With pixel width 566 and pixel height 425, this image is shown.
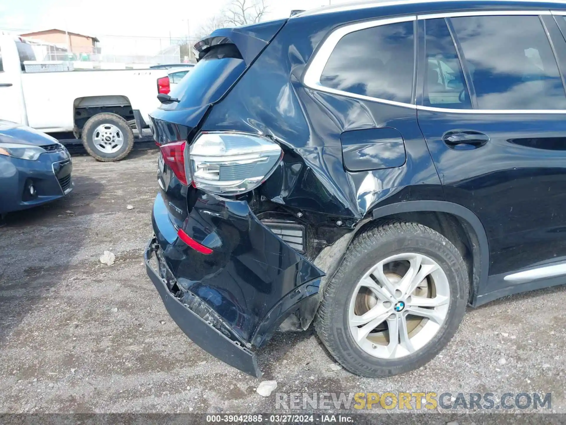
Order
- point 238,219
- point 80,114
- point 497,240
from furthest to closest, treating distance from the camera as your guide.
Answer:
point 80,114, point 497,240, point 238,219

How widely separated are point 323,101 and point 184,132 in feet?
2.30

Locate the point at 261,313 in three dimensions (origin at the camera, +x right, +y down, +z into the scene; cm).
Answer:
(-10, 48, 221)

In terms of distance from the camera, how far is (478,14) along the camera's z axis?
253 centimetres

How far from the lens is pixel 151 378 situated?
262 cm

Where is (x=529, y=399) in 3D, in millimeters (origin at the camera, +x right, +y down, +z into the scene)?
(1297, 985, 2414)

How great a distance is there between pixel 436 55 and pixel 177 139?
1.45m

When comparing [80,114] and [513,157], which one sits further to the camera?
[80,114]

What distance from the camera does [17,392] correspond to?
2535 millimetres

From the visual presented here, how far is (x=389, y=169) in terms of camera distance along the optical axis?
7.34 feet

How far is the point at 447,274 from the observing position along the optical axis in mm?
2508

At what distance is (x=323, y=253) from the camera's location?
2242 millimetres

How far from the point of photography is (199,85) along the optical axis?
249 cm

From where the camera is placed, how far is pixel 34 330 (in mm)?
3121

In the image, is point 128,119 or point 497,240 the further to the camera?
point 128,119

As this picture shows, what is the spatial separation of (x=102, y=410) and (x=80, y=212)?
3.79 metres

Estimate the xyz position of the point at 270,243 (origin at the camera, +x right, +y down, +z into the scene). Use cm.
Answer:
(-6, 14, 215)

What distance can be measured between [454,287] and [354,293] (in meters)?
0.61

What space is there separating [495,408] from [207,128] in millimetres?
2043

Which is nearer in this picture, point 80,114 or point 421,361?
point 421,361

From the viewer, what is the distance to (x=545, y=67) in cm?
269

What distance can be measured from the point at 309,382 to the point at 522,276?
143 centimetres

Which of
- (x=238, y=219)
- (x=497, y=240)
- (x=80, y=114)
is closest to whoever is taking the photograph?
(x=238, y=219)
